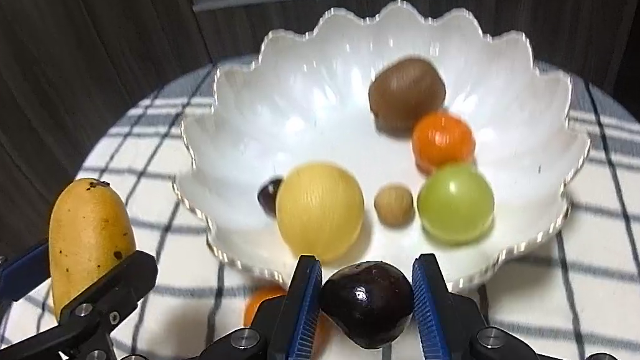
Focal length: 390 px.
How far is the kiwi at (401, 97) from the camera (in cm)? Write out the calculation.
Actual size: about 6.4 cm
Edges: (375, 120), (435, 68)
Size in the image = sqrt((435 - 375)^2 + (120 - 68)^2) = 79 px
Distance from the camera = focal length * actual size / size in the image = 390 * 6.4 / 79 = 31.6 cm
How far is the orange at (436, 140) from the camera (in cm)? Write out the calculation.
Actual size: about 4.4 cm
Edges: (412, 149), (470, 129)
Size in the image = sqrt((470 - 412)^2 + (149 - 129)^2) = 61 px
Distance from the camera = focal length * actual size / size in the image = 390 * 4.4 / 61 = 28.1 cm
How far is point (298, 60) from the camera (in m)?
0.347
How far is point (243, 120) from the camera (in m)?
0.312
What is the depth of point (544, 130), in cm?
25.9
